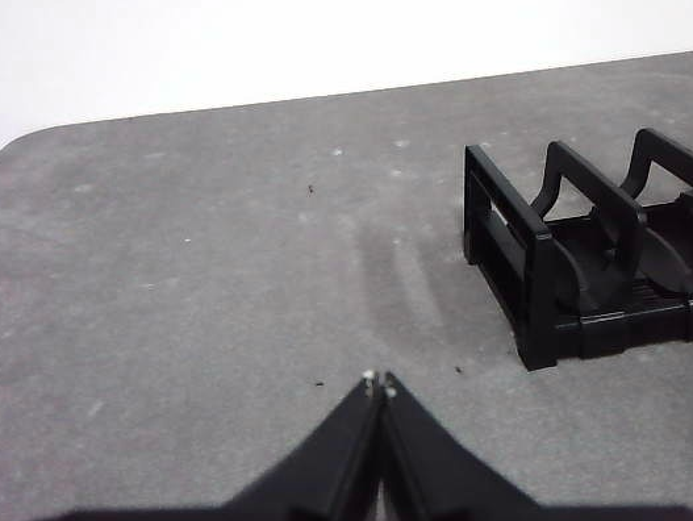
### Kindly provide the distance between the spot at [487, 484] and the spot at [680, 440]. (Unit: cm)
approximately 21.5 cm

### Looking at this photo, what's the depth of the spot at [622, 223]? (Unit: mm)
approximately 282 mm

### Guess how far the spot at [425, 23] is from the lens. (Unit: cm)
approximately 71.9 cm

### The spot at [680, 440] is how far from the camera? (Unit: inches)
approximately 9.9 in

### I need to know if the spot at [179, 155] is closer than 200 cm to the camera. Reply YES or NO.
YES

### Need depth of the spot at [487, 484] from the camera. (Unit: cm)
approximately 8.1 cm

